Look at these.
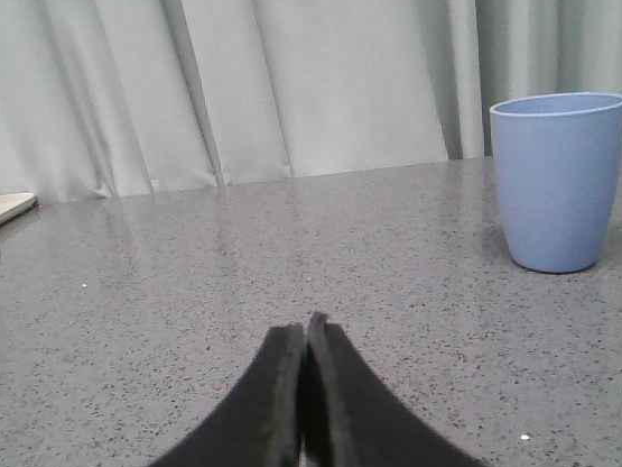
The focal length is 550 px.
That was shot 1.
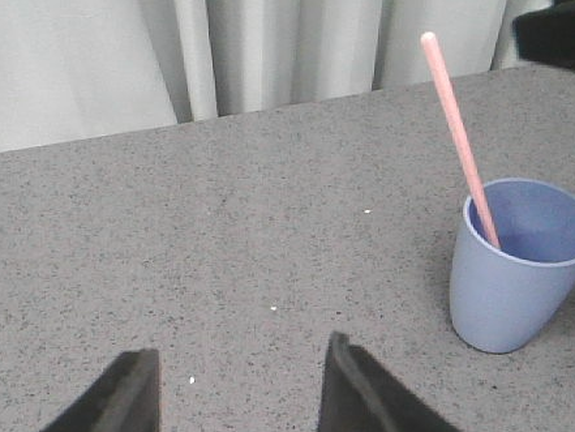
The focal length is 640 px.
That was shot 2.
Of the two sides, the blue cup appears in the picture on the right.
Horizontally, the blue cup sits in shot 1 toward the right.
